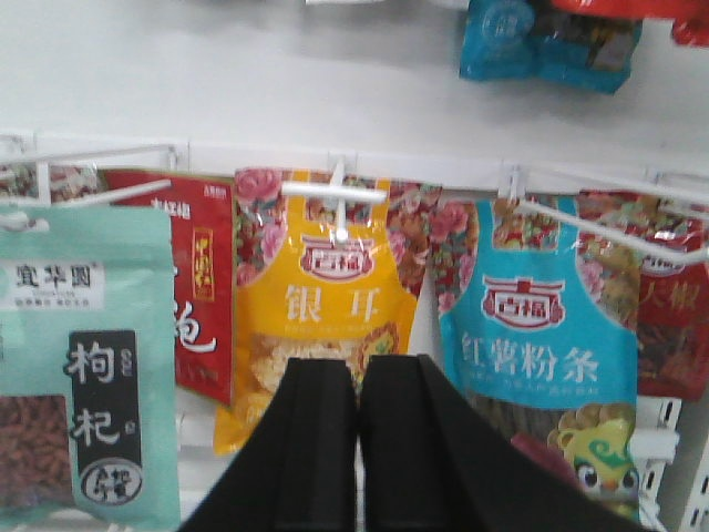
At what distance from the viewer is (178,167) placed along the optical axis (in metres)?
0.495

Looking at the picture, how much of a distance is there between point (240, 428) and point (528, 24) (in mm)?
438

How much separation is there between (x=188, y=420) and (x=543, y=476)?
55.6cm

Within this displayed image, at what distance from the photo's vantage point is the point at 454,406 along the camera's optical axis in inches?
3.81

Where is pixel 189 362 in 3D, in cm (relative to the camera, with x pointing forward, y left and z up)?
(50.6, 14.8, -10.5)

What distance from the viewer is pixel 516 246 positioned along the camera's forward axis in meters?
0.491

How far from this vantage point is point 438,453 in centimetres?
8.7

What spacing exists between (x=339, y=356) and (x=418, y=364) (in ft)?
1.302

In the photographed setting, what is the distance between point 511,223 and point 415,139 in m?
0.119

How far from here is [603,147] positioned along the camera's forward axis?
53.0 centimetres

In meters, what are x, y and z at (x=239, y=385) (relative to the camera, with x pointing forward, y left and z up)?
(0.501, 0.101, -0.124)

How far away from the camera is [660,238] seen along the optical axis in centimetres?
50.7

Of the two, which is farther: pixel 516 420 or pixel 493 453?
pixel 516 420

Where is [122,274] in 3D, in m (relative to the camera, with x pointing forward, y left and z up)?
(0.272, 0.113, -0.012)

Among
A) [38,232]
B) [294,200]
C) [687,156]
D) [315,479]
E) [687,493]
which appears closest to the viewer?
[315,479]

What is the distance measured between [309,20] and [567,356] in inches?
14.66

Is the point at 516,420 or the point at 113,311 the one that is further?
the point at 516,420

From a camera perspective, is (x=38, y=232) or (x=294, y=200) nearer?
(x=38, y=232)

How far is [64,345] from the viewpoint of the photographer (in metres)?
0.272

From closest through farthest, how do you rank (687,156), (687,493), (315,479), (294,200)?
(315,479), (294,200), (687,156), (687,493)

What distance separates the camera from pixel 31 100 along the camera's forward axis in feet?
1.650

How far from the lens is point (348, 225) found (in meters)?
0.492

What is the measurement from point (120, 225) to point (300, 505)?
0.221 m
